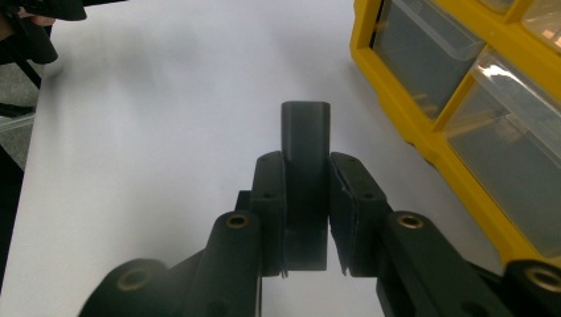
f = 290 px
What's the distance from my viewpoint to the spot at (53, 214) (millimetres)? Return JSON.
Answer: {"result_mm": 229}
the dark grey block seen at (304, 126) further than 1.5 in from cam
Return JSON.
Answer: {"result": true}
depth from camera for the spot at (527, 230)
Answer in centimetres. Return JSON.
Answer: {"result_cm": 18.0}
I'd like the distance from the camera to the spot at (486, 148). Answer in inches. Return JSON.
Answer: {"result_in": 7.8}
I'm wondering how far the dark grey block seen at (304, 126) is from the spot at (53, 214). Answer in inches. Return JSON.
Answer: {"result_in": 9.5}
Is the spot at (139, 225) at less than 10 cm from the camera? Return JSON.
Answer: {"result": false}
